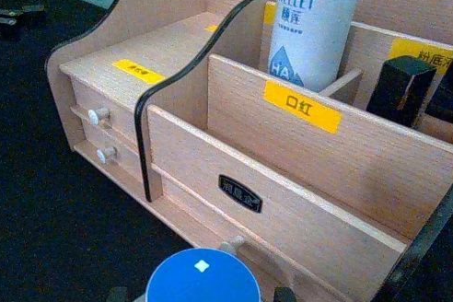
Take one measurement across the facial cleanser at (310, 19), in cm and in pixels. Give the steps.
Physical size ≈ 4.3 cm
Edge pixels: (275, 10), (348, 30)
Size in pixels = √((348 − 275)² + (30 − 10)²) = 76 px
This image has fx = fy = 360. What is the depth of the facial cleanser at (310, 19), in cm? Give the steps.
Depth = focal length × physical size ÷ size in pixels = 360 × 4.3 ÷ 76 = 20.4 cm
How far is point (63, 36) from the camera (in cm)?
55.6
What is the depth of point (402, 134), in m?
0.174
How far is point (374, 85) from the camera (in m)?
0.232
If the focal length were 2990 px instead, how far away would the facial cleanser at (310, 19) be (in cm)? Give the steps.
Depth = focal length × physical size ÷ size in pixels = 2990 × 4.3 ÷ 76 = 169.2 cm
